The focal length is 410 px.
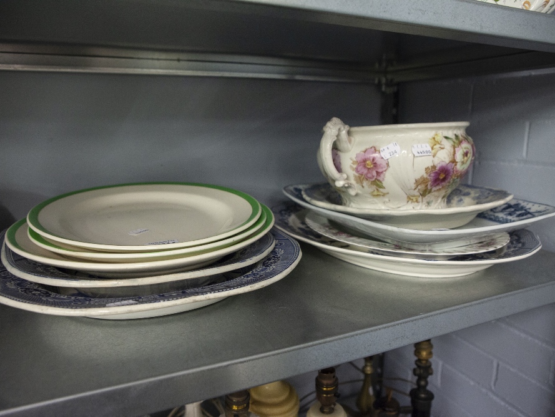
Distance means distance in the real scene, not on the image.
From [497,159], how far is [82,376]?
709mm

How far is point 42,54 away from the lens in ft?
1.97

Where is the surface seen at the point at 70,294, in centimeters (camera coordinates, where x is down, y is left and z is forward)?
(8, 19, 37)

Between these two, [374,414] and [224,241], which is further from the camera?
[374,414]

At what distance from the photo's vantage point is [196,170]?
0.74 metres

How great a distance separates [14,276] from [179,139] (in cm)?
38

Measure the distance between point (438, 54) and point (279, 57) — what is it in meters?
0.30

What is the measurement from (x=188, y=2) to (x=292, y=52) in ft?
1.55

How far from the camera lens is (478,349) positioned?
796 mm

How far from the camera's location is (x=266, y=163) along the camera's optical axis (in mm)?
799

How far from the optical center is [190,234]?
0.47m

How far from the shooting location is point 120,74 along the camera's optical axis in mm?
656

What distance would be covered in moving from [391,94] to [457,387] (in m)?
0.63

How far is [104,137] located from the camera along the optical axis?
66cm

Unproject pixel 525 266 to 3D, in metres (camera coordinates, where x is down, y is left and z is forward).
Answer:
(0.08, -0.33, 0.55)

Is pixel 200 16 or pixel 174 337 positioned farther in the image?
pixel 200 16

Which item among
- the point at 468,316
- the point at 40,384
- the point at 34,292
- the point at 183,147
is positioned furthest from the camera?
the point at 183,147

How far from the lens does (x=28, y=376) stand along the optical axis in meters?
0.31

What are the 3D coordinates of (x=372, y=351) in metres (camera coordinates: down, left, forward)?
(0.14, -0.09, 0.39)

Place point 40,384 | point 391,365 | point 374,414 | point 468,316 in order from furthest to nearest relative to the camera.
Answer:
point 391,365
point 374,414
point 468,316
point 40,384

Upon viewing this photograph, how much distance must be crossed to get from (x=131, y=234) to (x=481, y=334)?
68 cm

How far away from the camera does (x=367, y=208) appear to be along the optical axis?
536mm
